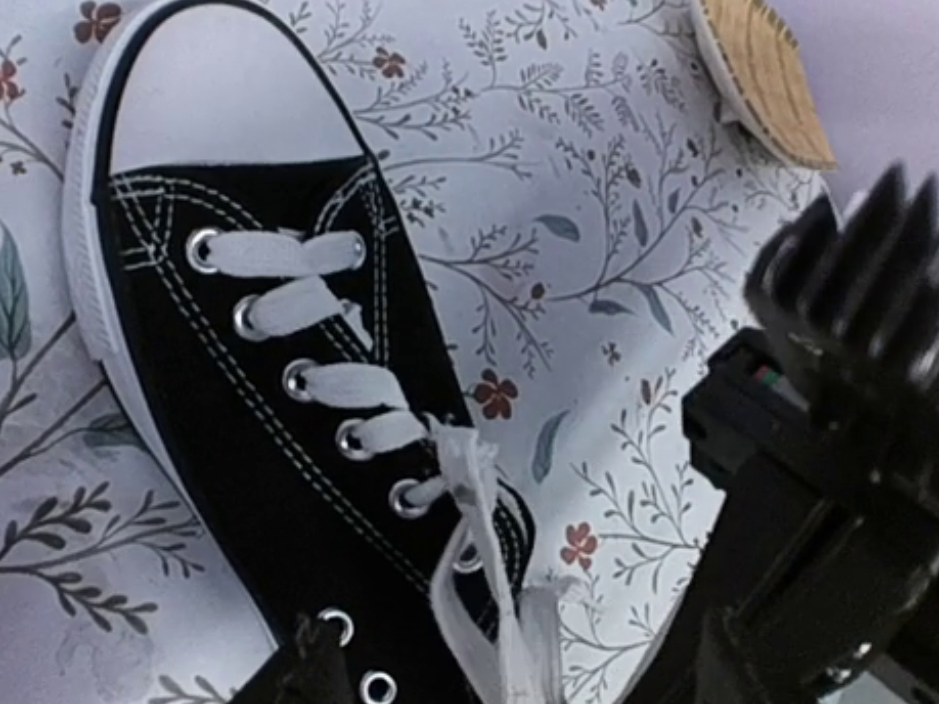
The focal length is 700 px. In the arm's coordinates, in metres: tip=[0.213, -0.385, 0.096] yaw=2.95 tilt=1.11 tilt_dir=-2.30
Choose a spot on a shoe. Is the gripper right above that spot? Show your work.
Shoe: at (250, 297)
Going straight down, the gripper lands at: (261, 618)
Error right in the image ≈ -0.027 m
Error up in the image ≈ 0.065 m
Image right, in the arm's axes = (cos(yaw), sin(yaw)) = (cos(2.95), sin(2.95)) = (-0.982, 0.190)
Image up, in the arm's axes = (-sin(yaw), cos(yaw)) = (-0.190, -0.982)
Move = error right * image right + error up * image up = -0.027 * (-0.982, 0.190) + 0.065 * (-0.190, -0.982) = (0.014, -0.069) m
Target = tip + move = (0.213, -0.385) + (0.014, -0.069) = (0.227, -0.454) m
Length of the move = sqrt(0.014^2 + (-0.069)^2) = 0.070 m
Lined up (within 0.02 m)? 0.070 >= 0.02, so no
